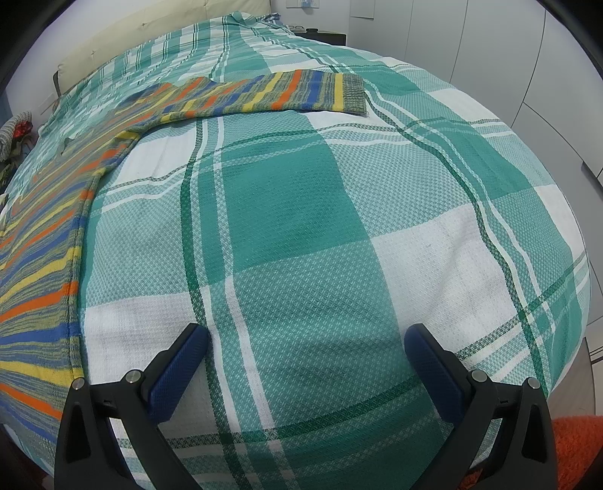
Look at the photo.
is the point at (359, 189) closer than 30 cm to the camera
yes
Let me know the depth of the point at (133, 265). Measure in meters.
0.101 m
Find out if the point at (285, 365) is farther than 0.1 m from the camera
no
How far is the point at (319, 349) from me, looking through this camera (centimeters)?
8.6 cm
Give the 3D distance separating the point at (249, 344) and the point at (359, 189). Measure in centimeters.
9.8 cm
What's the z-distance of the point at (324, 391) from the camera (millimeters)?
79 mm
